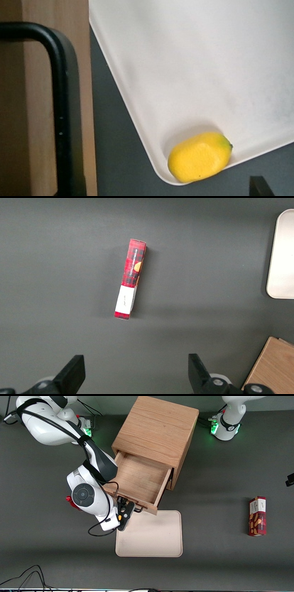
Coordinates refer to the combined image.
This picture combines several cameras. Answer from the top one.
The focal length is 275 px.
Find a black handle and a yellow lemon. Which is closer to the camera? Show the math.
Black handle: at (59, 121), depth ~ 10.8 cm
Yellow lemon: at (199, 157), depth ~ 32.6 cm
Depths: 10.8 < 32.6
Closer: black handle
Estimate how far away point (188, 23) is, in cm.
36.2
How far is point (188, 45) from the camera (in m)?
0.364
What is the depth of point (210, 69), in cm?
36.2
